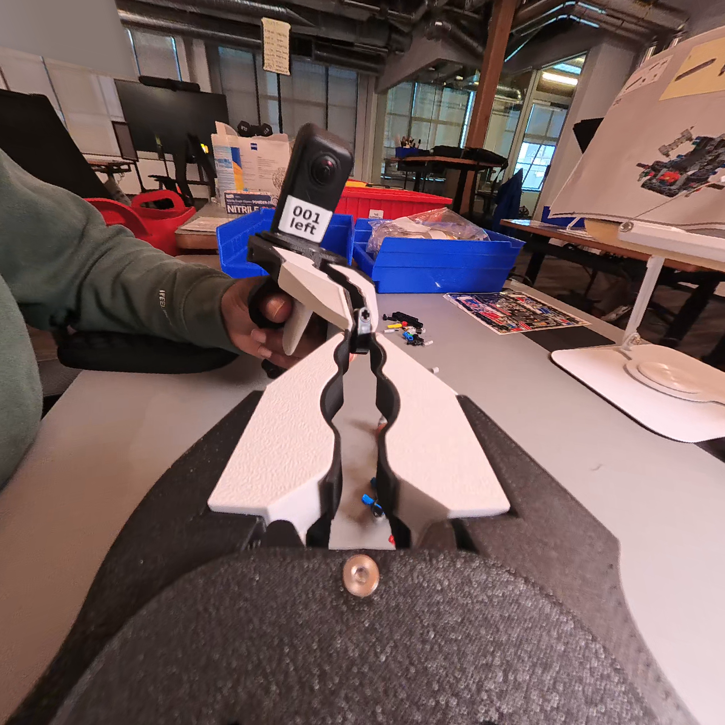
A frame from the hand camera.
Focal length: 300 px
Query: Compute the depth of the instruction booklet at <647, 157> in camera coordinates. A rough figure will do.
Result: approx. 35 centimeters
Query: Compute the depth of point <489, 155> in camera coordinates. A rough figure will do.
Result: approx. 296 centimeters
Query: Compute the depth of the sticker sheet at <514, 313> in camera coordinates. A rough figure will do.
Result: approx. 54 centimeters
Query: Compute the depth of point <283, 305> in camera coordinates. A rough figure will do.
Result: approx. 19 centimeters
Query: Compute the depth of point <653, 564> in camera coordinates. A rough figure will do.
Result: approx. 19 centimeters
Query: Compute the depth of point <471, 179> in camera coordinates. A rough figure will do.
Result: approx. 316 centimeters
